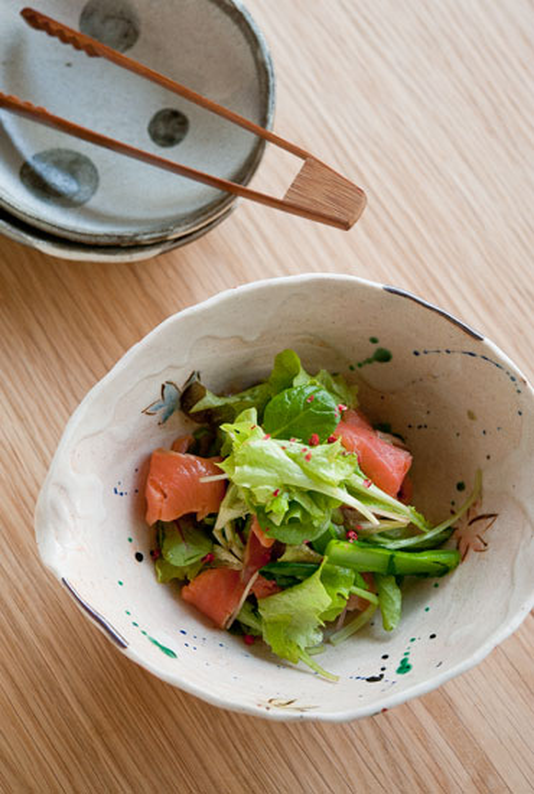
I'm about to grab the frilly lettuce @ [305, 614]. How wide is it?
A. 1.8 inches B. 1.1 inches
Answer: A
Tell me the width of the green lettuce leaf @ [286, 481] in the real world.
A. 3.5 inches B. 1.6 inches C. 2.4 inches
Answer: B
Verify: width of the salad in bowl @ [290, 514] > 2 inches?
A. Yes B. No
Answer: A
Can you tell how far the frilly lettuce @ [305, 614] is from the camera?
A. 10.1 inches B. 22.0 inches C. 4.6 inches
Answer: B
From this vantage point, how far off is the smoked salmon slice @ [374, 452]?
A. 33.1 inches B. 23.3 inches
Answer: B
